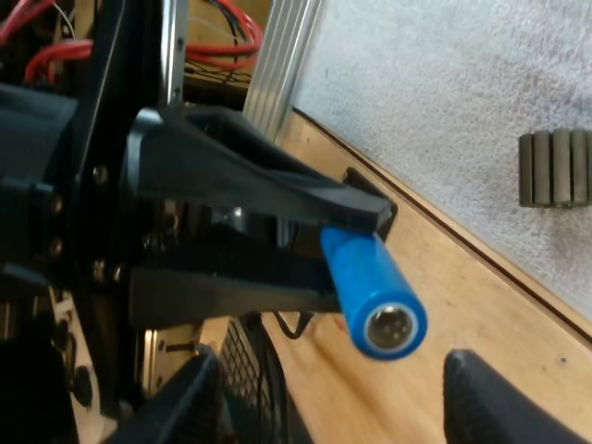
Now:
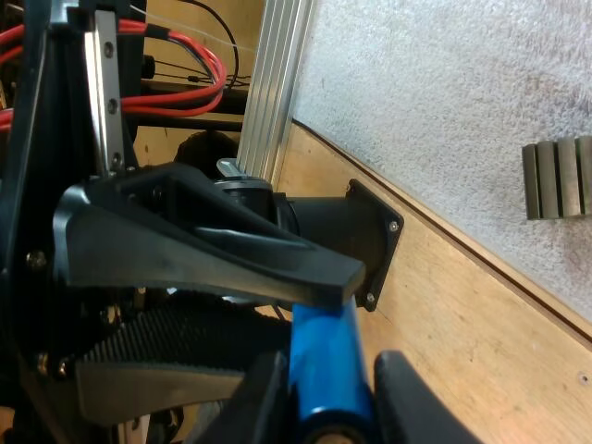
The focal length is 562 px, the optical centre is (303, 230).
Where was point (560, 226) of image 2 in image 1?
[548, 215]
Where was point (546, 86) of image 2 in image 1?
[543, 84]
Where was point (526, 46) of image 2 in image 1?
[528, 46]
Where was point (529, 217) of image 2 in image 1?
[521, 203]
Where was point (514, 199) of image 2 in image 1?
[507, 189]
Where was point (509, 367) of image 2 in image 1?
[490, 349]
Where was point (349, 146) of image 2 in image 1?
[348, 136]
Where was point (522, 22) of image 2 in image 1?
[525, 24]
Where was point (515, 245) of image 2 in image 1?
[504, 233]
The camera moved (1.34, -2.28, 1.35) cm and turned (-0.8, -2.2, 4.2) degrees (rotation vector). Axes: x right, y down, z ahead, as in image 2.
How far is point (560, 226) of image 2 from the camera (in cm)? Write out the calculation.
Match in image 1: (548, 215)
Lens distortion: small
Without the rotation = (548, 215) rotated by (0.8, 2.2, -4.2) degrees = (572, 188)
Shift in y = 188 - 226 = -38 px
Pixels from centre = 188 - 230 = -42 px
Depth = (focal length * move down - pixels from centre * move ahead) / shift = (562 * (-2.28) - (-42) * 1.35) / (-38) = (-1281.36 - (-56.7)) / (-38) = -1224.66 / (-38) = 32.2 cm
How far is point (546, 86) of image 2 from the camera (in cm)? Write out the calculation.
Match in image 1: (543, 84)
Lens distortion: small
Without the rotation = (543, 84) rotated by (0.8, 2.2, -4.2) degrees = (558, 55)
Shift in y = 55 - 86 = -31 px
Pixels from centre = 55 - 230 = -175 px
Depth = (focal length * move down - pixels from centre * move ahead) / shift = (562 * (-2.28) - (-175) * 1.35) / (-31) = (-1281.36 - (-236.25)) / (-31) = -1045.11 / (-31) = 33.7 cm
